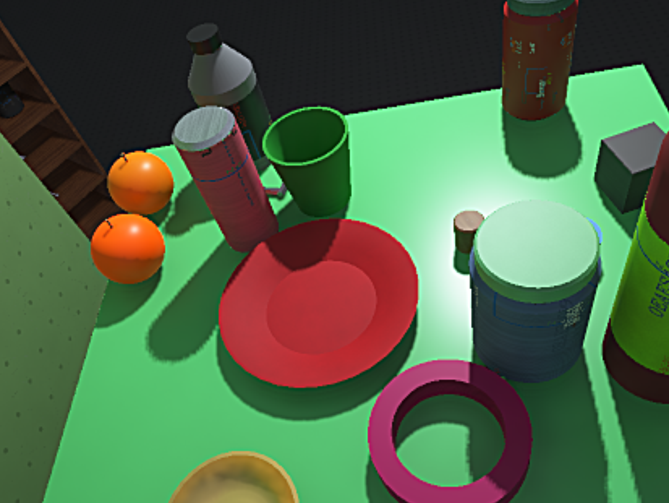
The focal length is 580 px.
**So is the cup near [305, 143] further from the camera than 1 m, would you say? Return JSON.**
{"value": false}

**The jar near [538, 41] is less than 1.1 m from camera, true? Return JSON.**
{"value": true}

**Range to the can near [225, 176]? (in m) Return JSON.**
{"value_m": 0.485}

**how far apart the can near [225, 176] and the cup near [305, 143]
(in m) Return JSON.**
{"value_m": 0.118}

